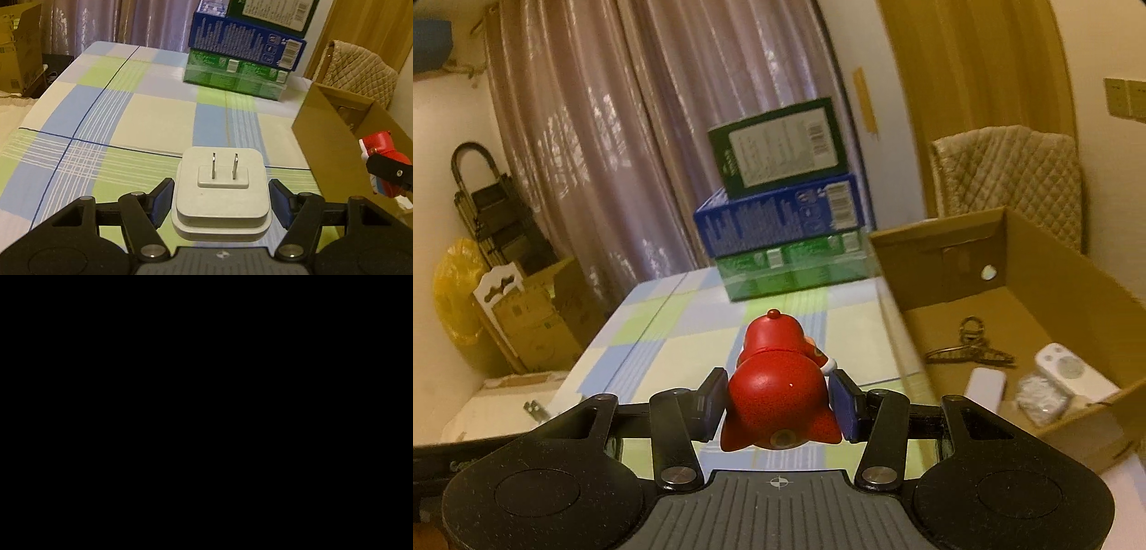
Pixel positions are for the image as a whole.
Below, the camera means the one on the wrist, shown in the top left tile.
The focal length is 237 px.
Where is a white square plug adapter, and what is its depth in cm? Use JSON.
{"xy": [221, 194], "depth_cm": 12.9}
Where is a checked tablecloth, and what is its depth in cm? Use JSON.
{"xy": [101, 121], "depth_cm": 41.0}
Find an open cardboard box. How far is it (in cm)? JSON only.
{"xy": [329, 147], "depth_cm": 39.6}
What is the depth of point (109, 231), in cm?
25.4
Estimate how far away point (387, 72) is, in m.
0.788
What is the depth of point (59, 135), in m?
0.351
